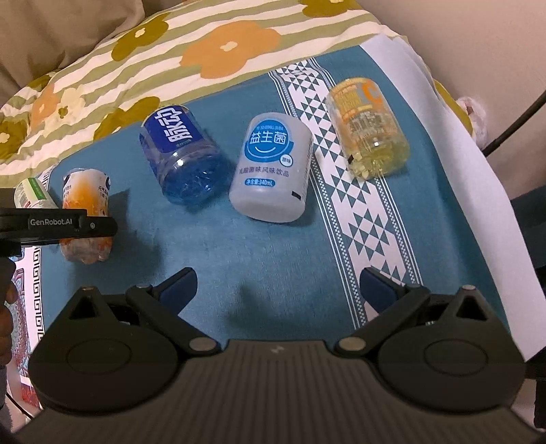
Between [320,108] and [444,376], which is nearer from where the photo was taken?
[444,376]

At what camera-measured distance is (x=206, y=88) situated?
1.843 feet

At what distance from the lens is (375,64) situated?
0.287 metres

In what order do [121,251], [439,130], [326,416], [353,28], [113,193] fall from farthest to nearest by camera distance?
1. [353,28]
2. [113,193]
3. [121,251]
4. [439,130]
5. [326,416]

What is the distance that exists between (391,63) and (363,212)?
0.211 meters

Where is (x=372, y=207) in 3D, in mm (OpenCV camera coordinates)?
(88, -2, 221)

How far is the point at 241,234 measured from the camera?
0.747 feet

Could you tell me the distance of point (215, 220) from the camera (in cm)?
23.5

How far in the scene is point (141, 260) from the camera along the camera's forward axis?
0.756 feet

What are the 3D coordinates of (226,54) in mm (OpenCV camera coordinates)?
(-138, -431, 602)

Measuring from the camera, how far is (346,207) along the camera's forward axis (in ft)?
0.736

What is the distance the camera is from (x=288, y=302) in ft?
0.662

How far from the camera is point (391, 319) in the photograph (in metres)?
0.065

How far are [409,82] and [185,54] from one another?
0.658m

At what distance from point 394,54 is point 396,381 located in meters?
0.350

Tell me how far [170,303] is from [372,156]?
0.181 meters

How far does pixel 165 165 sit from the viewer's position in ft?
0.639

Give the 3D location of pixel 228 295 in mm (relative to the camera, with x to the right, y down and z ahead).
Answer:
(-41, 75, 209)

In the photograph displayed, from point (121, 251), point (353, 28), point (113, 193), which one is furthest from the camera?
point (353, 28)

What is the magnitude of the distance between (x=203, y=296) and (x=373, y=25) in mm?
734

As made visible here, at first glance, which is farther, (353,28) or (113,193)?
(353,28)

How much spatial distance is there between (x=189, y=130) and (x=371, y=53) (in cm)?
27.4

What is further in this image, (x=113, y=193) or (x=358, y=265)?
(x=113, y=193)
